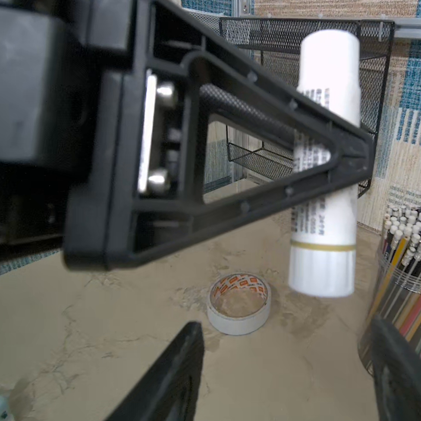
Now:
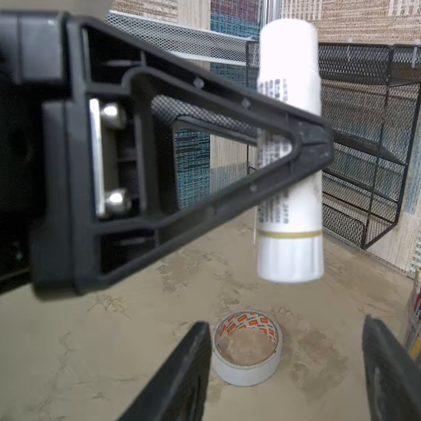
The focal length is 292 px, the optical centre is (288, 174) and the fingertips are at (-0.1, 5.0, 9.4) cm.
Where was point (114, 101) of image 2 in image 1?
[170, 81]
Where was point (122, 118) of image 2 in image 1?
[175, 99]
